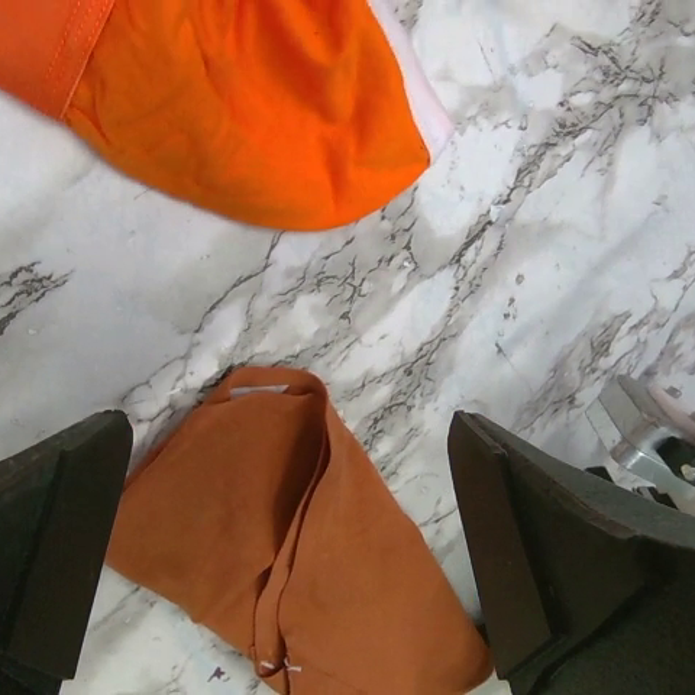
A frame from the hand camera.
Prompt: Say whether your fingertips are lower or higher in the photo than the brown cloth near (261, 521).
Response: higher

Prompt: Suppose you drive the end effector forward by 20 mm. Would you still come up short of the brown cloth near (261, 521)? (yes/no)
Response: no

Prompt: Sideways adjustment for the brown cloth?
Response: left 13 mm

